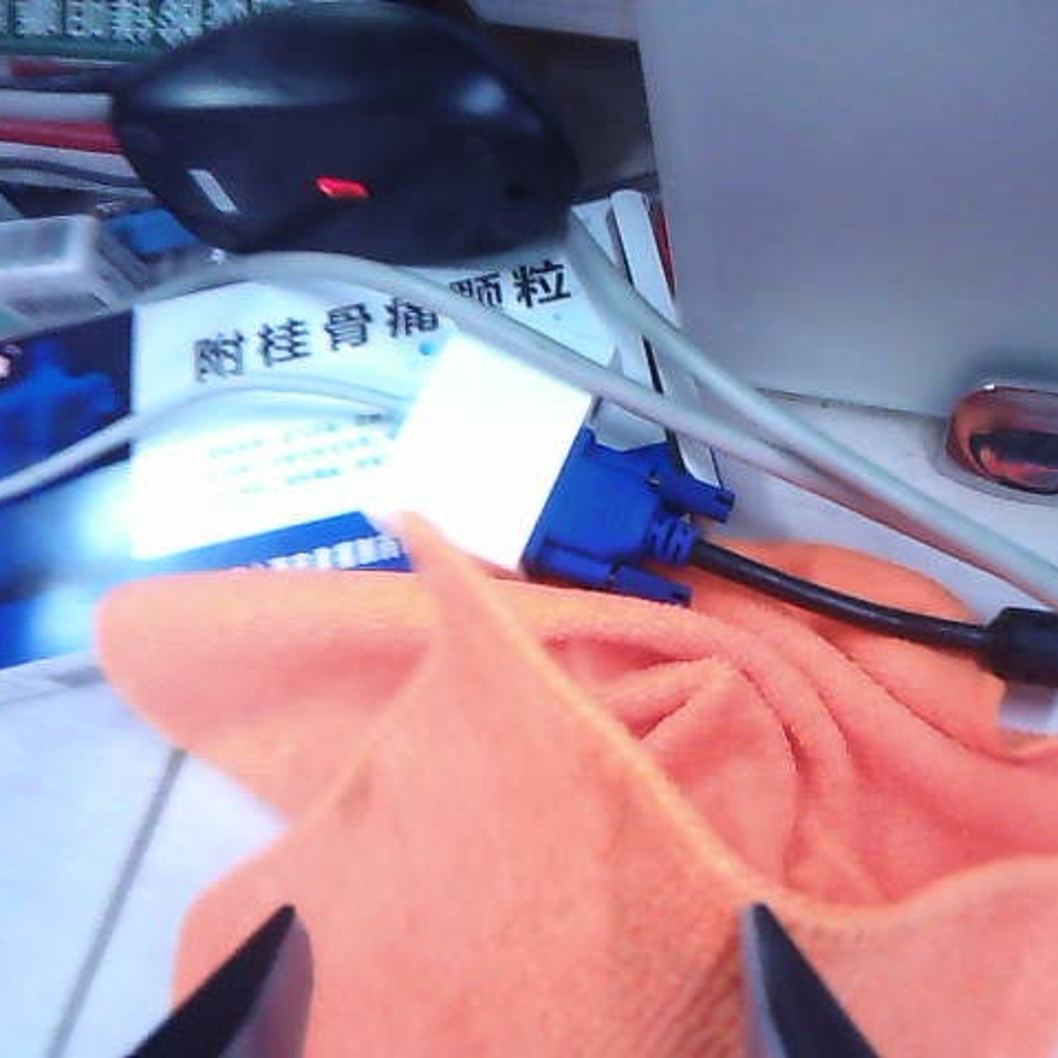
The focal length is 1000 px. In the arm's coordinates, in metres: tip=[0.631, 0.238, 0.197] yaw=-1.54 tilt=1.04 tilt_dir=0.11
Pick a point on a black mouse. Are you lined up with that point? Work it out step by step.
Black mouse: pixel (369, 131)
Where the gripper would land, going straight down: (611, 964)
Error right in the picture ≈ -0.059 m
Error up in the picture ≈ 0.173 m
Picture right, in the arm's axes = (cos(yaw), sin(yaw)) = (cos(-1.54), sin(-1.54)) = (0.031, -1.000)
Picture up, in the arm's axes = (-sin(yaw), cos(yaw)) = (1.000, 0.031)
Move = error right × picture right + error up × picture up = -0.059 × (0.031, -1.000) + 0.173 × (1.000, 0.031) = (0.171, 0.064) m
Target = tip + move = (0.631, 0.238) + (0.171, 0.064) = (0.802, 0.302) m
Distance to move = √(0.171² + 0.064²) = 0.183 m
Lined up (within 0.02 m)? 0.183 ≥ 0.02, so no
